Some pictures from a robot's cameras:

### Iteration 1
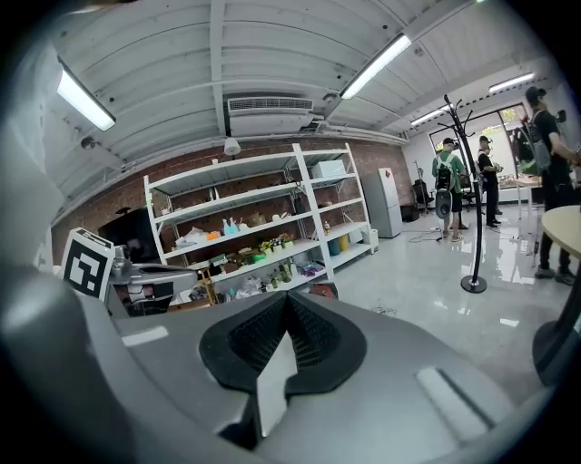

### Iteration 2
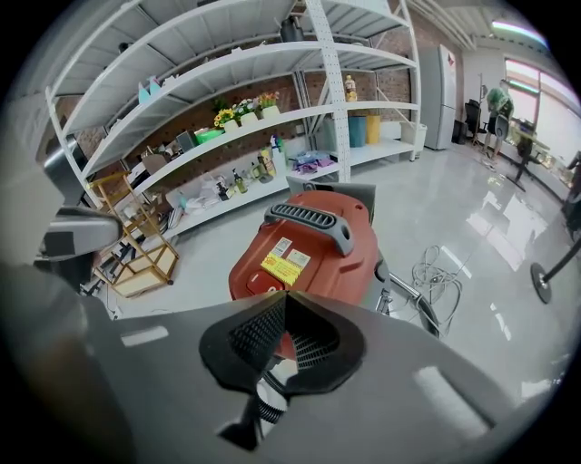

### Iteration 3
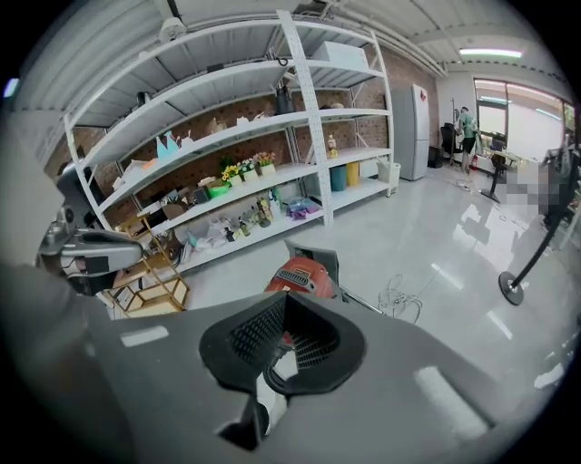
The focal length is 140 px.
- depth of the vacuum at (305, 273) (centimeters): 44
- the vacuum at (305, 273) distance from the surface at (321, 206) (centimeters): 114
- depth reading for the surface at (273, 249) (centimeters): 124
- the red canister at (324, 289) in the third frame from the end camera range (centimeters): 97
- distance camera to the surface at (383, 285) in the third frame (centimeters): 71
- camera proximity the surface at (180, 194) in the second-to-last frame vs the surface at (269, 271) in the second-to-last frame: surface at (269, 271) in the second-to-last frame
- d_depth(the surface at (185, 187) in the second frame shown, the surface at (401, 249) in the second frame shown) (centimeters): 70
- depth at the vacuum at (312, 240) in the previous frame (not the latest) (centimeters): 19
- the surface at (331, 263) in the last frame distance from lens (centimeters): 55
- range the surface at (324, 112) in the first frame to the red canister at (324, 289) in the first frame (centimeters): 294
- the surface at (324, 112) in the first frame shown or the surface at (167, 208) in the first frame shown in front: surface at (167, 208) in the first frame shown
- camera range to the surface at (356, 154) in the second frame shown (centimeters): 102
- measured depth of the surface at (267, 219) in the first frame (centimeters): 223
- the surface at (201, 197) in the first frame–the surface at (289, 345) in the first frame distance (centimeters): 222
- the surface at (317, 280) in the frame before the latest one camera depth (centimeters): 15
